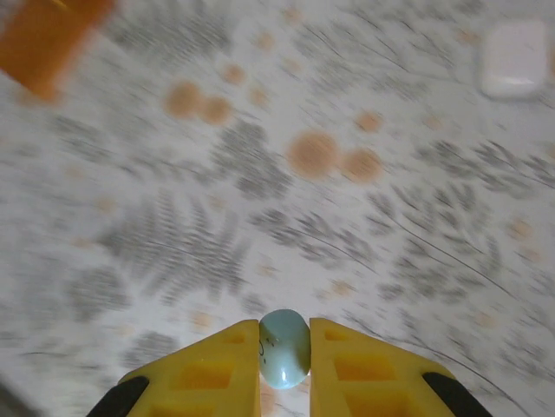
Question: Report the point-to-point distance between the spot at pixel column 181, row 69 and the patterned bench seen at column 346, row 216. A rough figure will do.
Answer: 23 cm.

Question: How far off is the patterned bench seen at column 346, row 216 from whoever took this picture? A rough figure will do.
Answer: 27 cm.

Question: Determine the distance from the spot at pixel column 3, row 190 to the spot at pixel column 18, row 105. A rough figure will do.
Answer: 11 cm.

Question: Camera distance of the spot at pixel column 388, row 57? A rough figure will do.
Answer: 29 cm.

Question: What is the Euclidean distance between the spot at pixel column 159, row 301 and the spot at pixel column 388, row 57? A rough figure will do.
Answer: 29 cm.

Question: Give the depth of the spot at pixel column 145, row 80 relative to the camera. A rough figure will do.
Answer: 36 cm.

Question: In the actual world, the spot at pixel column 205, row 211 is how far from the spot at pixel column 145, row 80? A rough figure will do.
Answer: 17 cm.

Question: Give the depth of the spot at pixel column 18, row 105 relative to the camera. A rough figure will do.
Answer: 40 cm.

